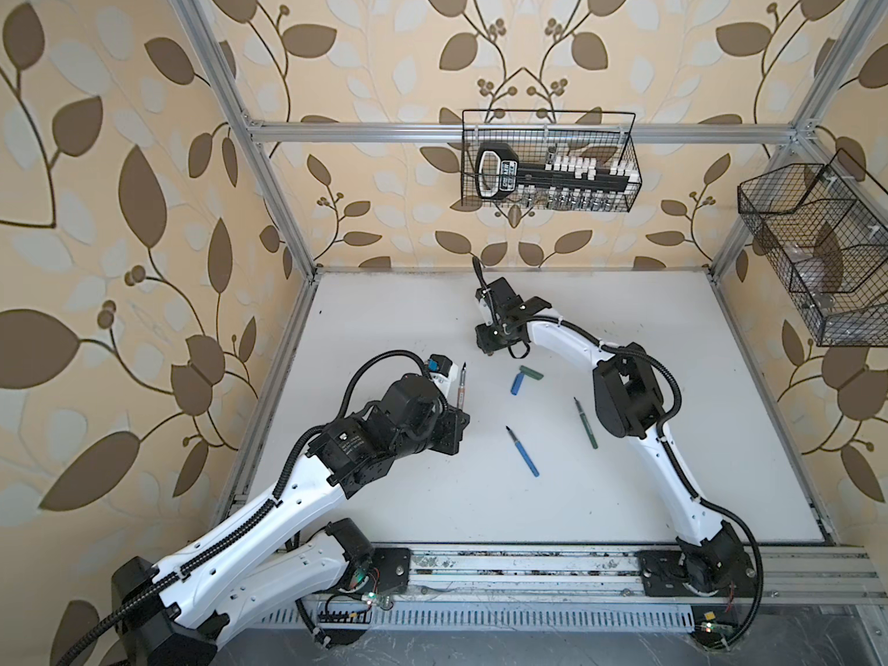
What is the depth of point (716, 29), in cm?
79.4
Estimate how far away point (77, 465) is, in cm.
57.1
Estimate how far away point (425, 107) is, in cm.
90.6
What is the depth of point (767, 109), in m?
0.902
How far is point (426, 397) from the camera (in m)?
0.556
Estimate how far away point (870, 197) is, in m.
0.767
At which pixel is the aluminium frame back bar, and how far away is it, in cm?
(256, 132), 93.0 cm
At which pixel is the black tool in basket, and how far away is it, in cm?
(500, 172), 84.6 cm
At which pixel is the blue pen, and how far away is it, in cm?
(524, 452), 88.5 cm
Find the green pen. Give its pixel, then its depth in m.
(595, 445), 0.899 m
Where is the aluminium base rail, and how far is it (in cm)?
(667, 577), 74.1 cm
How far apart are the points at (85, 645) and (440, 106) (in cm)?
93.6
